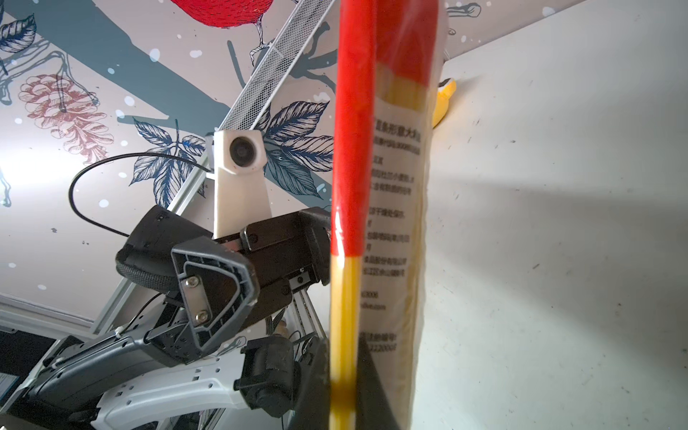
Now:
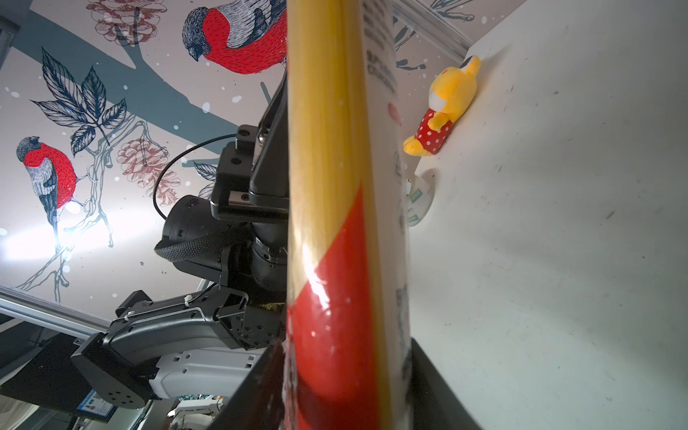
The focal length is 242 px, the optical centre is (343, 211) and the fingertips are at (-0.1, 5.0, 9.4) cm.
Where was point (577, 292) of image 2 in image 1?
[501, 324]
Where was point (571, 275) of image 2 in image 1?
[499, 308]
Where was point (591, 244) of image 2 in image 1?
[518, 287]
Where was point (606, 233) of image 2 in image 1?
[531, 281]
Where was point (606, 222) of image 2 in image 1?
[533, 271]
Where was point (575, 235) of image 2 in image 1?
[507, 276]
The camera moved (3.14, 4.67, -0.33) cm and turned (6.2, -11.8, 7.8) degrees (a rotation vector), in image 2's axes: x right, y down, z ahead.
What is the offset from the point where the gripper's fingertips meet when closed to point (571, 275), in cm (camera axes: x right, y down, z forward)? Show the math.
Same point in image 1: (499, 308)
Lens distortion: small
Without the rotation = (499, 308) rotated by (-6.2, 11.8, -7.8) degrees = (611, 330)
Shift in y = 330 - 275 = 55 px
Pixels from centre = 330 - 211 = 119 px
Depth = (focal length * move down - pixels from centre * move ahead) / shift = (242 * 4.67 - 119 * (-0.33)) / 55 = (1130.14 - (-39.27)) / 55 = 1169.41 / 55 = 21.3 cm
Right of the camera: about 20.2 cm
Down from the camera: about 5.3 cm
From the fingertips = (right, down, depth) - fingertips = (20.2, 5.3, 21.3) - (-0.1, 5.0, 9.4) = (20.3, 0.3, 11.9) cm
Between the fingers? no
